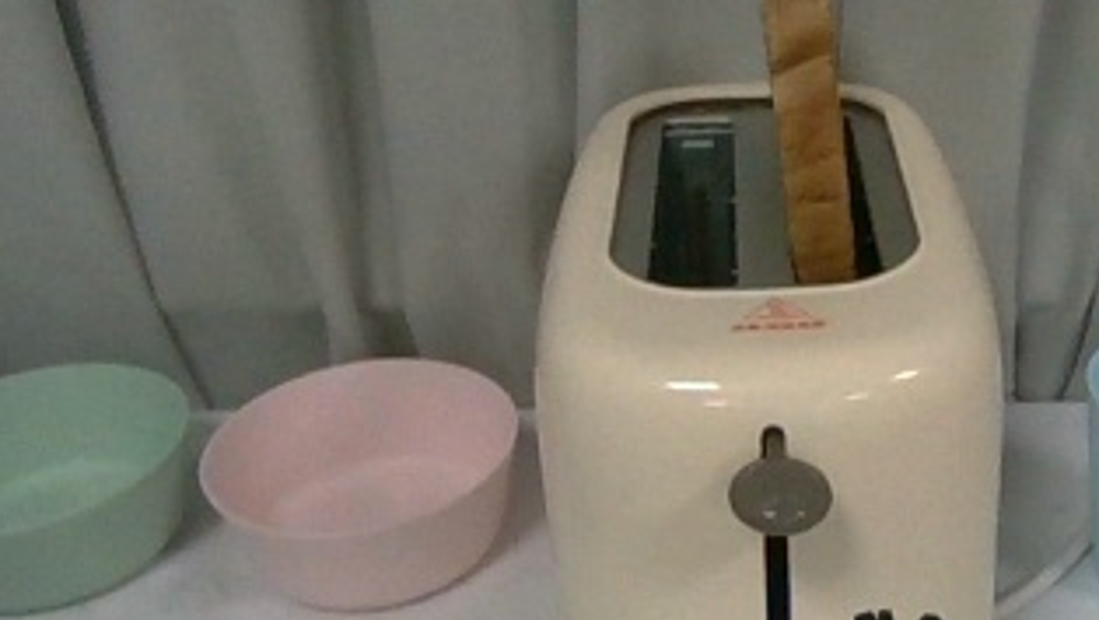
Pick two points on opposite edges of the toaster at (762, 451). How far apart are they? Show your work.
True size ≈ 12.2 cm
Edges: (540, 451), (999, 451)
Apparent size = 999 - 540 = 459 px
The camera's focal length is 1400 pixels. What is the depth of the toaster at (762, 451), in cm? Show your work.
Distance from the camera = focal length · true size / apparent size = 1400 · 12.2 / 459 = 37.2 cm
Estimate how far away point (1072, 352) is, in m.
0.598
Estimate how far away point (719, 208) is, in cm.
46.9
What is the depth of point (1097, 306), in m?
0.584
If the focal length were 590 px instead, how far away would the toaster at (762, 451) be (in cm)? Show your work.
Distance from the camera = focal length · true size / apparent size = 590 · 12.2 / 459 = 15.7 cm
